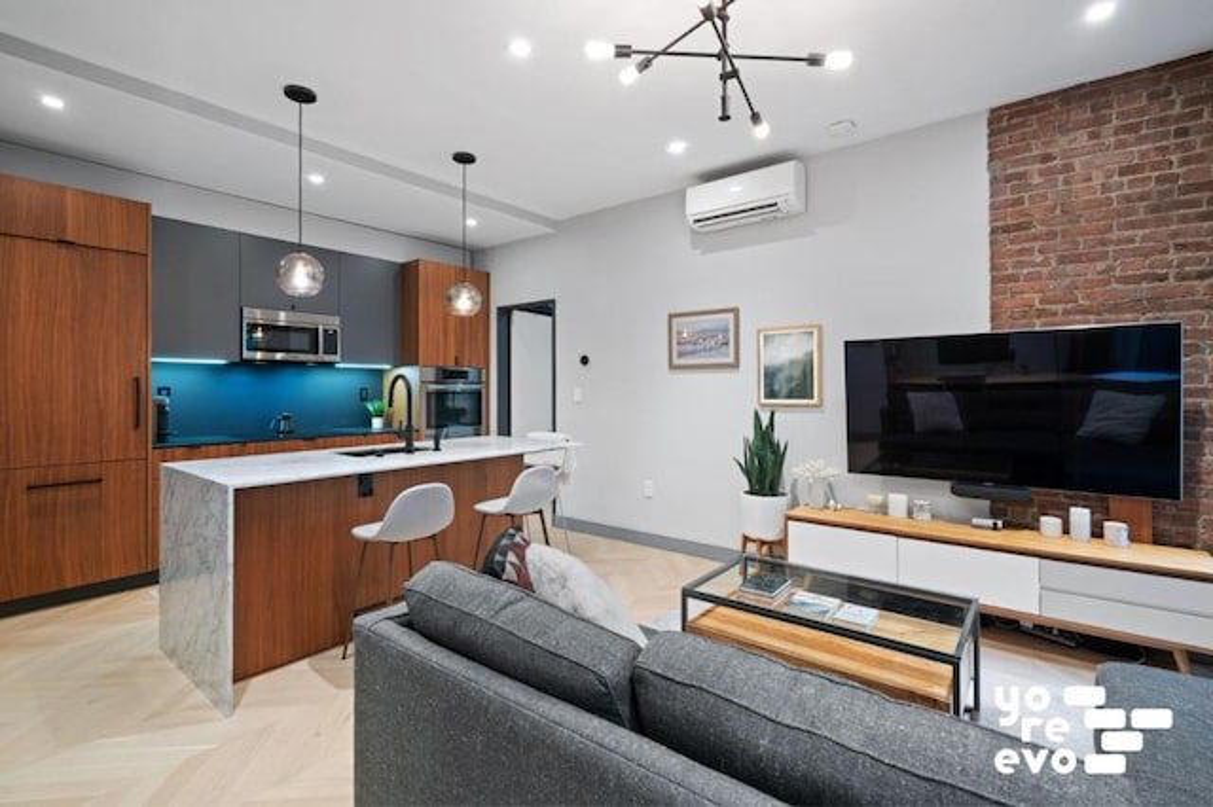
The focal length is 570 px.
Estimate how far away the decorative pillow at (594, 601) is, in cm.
144.5
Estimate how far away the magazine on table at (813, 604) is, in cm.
218.9
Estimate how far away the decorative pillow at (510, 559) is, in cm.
152.7
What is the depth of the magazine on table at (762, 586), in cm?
232.6
